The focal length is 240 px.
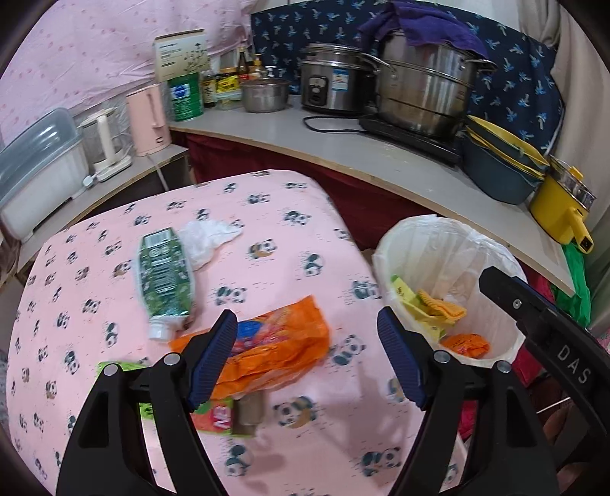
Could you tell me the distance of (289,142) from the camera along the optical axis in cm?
49.1

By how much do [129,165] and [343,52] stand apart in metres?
0.779

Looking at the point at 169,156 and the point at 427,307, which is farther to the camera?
the point at 169,156

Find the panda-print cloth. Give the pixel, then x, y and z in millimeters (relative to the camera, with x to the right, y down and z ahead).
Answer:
(267, 213), at (-59, -51, 349)

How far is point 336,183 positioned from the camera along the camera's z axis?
50.0 centimetres

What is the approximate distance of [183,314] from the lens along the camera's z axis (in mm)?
197

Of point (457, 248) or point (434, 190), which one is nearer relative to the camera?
point (457, 248)

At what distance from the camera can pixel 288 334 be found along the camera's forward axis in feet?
0.663

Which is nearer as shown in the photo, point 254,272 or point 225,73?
point 254,272

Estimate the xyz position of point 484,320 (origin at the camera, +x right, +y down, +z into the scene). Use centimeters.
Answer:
(30.7, 12.6, 30.3)

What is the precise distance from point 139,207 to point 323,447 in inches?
18.78

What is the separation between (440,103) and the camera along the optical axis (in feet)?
1.366

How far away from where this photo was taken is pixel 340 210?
615 mm

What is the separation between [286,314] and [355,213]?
1.394 feet

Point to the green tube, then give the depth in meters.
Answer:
(164, 274), 0.219 meters

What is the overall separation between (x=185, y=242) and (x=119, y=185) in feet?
1.569

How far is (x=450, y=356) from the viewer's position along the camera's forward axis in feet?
0.222

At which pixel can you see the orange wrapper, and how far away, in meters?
[274, 347], 0.185 meters

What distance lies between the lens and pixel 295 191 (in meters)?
0.385

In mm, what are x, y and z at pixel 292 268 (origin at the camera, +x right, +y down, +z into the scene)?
(-15, 24, 279)
